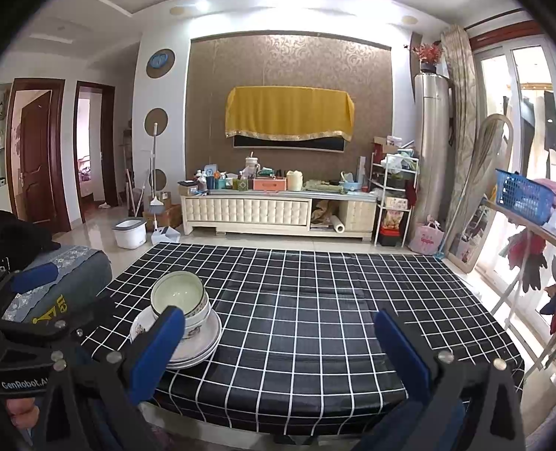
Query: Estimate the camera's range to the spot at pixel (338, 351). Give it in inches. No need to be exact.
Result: about 14 inches
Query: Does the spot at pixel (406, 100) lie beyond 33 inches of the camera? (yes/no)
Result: yes
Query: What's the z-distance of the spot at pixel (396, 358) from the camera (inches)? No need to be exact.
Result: about 3 inches
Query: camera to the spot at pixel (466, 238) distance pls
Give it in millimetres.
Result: about 1659 millimetres
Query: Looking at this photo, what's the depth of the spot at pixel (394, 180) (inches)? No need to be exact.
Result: about 65 inches
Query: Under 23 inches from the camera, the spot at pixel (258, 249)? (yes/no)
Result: no
